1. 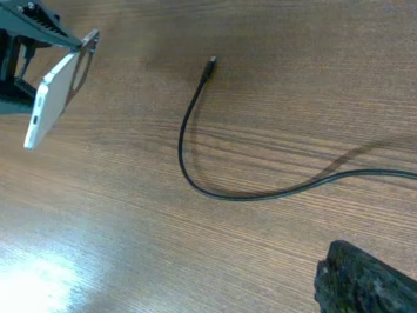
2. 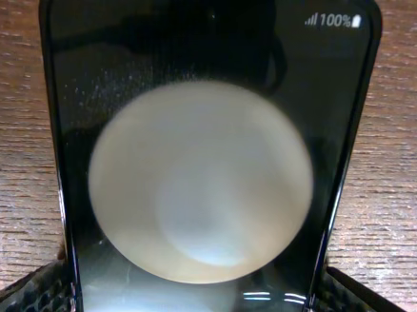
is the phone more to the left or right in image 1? left
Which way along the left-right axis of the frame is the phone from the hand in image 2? right
